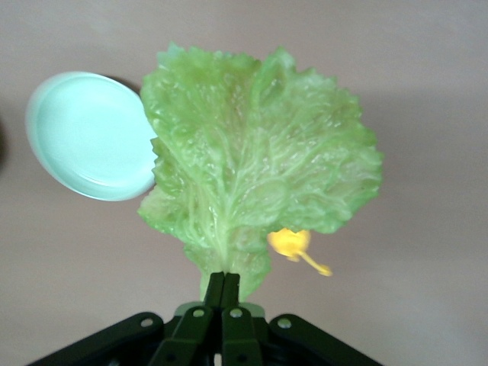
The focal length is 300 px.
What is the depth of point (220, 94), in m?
0.150
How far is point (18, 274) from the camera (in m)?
0.593
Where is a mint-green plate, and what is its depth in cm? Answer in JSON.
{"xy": [90, 133], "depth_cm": 46.2}
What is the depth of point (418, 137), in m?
0.460
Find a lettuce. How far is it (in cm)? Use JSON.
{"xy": [264, 149], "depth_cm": 14.6}
